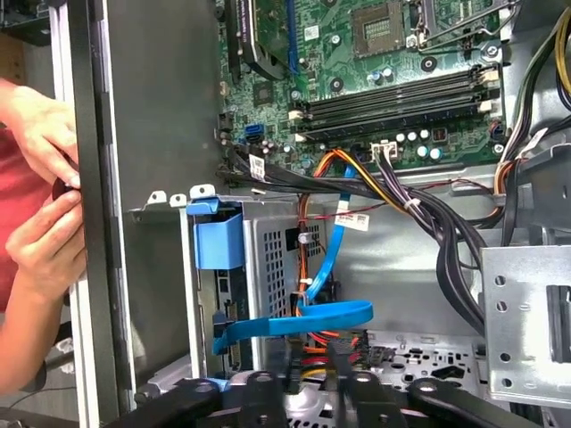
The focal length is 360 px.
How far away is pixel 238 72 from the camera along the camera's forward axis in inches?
13.77

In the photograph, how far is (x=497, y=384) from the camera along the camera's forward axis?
5.49 inches

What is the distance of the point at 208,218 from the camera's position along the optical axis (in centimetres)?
20.6

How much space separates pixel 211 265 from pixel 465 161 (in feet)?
0.679

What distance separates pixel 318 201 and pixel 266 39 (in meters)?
0.139

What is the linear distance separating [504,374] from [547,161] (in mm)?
98

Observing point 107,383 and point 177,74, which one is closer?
point 107,383

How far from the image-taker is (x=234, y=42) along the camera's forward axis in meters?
0.348

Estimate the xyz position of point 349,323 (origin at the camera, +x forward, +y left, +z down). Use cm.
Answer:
(16.9, -3.2, 5.0)

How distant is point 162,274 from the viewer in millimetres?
271

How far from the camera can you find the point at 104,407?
0.719 ft

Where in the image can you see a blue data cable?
(303, 322)

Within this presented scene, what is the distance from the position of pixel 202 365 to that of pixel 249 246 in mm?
80

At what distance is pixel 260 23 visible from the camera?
270 millimetres

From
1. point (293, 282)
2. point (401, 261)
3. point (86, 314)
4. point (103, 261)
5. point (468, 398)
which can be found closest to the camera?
point (468, 398)

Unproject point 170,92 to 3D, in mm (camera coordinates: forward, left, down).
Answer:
(289, 92, -103)

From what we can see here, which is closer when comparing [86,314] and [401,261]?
[401,261]

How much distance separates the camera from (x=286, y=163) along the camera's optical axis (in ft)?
1.093
